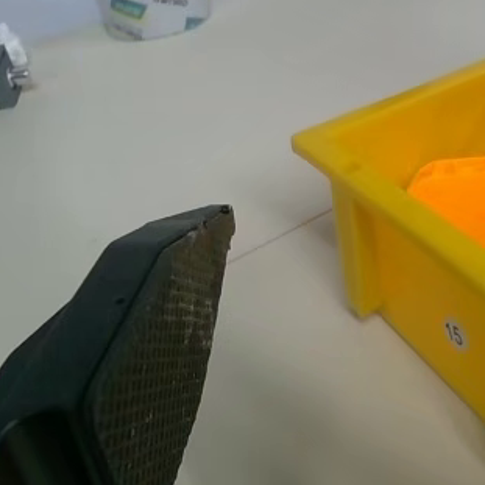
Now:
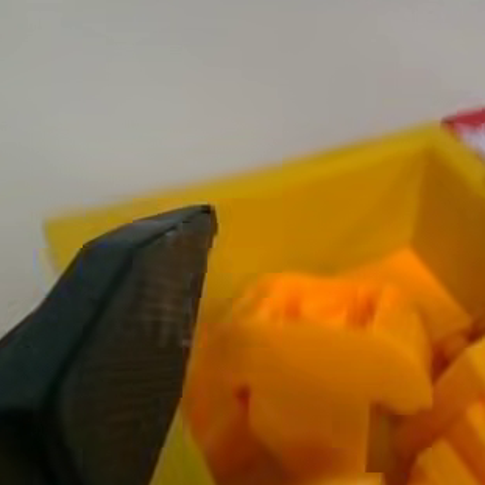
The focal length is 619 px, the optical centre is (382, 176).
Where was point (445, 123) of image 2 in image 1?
out of view
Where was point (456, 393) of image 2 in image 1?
out of view
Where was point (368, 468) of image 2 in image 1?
out of view
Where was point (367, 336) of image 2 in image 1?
out of view
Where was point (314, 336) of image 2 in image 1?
[470, 182]
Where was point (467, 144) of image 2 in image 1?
out of view
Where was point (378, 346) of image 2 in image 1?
out of view
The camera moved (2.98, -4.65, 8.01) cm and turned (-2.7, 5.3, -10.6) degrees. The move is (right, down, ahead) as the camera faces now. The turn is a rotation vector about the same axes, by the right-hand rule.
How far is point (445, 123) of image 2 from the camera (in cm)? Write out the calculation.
In image 1: out of view, so can't triangulate
Depth by eye ≈ 21.3 cm
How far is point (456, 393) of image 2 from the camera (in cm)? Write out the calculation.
In image 1: out of view, so can't triangulate
Depth by eye ≈ 15.8 cm
